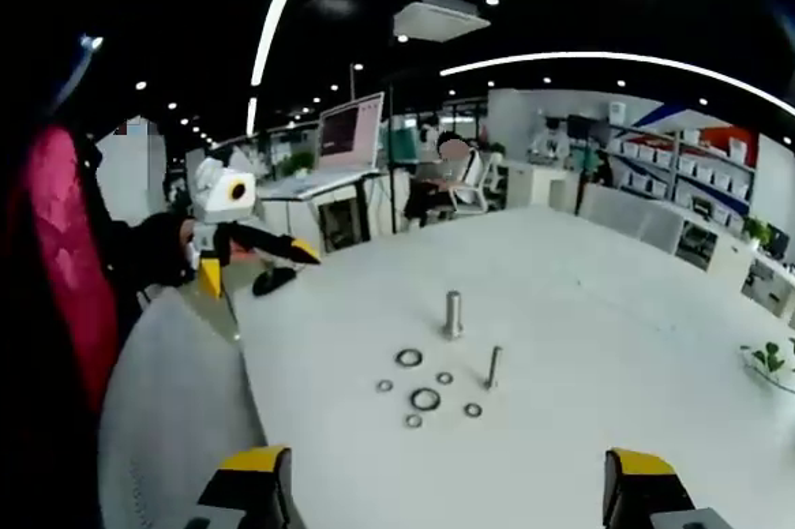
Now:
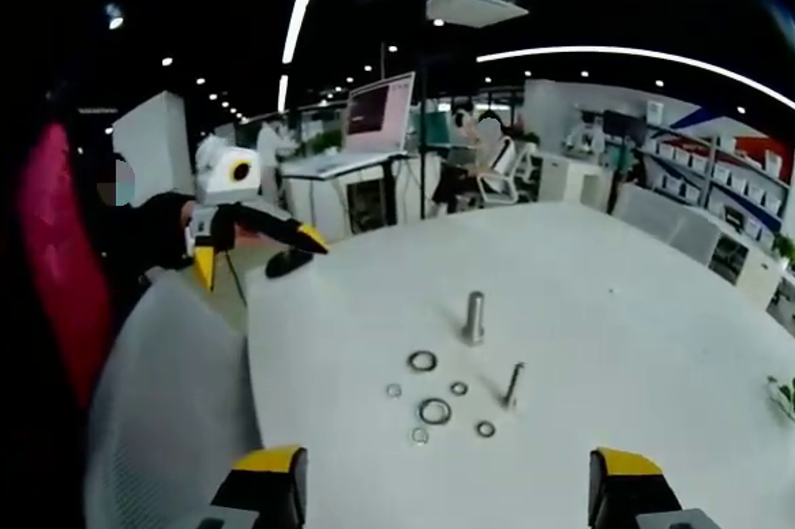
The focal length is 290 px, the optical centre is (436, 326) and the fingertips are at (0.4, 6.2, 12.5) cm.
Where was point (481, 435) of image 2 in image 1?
[470, 415]
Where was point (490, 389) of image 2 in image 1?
[473, 375]
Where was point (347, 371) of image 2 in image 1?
[340, 371]
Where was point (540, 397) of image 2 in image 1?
[521, 379]
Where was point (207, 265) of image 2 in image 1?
[215, 275]
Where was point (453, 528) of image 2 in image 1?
[453, 499]
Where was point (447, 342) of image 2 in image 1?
[430, 340]
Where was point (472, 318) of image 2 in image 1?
[451, 316]
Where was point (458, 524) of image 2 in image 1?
[458, 495]
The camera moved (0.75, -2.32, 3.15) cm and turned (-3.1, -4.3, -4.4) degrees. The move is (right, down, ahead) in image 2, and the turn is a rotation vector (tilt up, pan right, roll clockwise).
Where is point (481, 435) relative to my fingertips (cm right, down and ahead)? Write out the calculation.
Match in image 1: (470, 415)
Lens distortion: too large to triangulate
Estimated depth ~ 26.3 cm
Right of the camera ~ 4.4 cm
Down from the camera ~ 10.5 cm
Offset = (right, down, depth) - fingertips = (4.4, 10.5, 26.3) - (0.4, 6.2, 12.5) = (4.0, 4.3, 13.8) cm
Would the fingertips close on that exact spot? no
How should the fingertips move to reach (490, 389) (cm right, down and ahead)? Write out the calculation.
Match in image 1: (473, 375)
Lens distortion: small
With the camera's turn undone = (473, 375) rotated by (3.1, 4.3, 4.4) degrees = (492, 363)
Disparity in y = 363 - 389 = -26 px
Pixels from centre = 363 - 326 = 37 px
Depth = (focal length * move down - pixels from centre * move ahead) / disparity = (290 * (-2.32) - 37 * 3.15) / (-26) = (-672.8 - 116.55) / (-26) = -789.35 / (-26) = 30.4 cm
Right of the camera ~ 5.8 cm
Down from the camera ~ 6.8 cm
Offset = (right, down, depth) - fingertips = (5.8, 6.8, 30.4) - (0.4, 6.2, 12.5) = (5.4, 0.6, 17.9) cm
Would the fingertips close on that exact spot? no
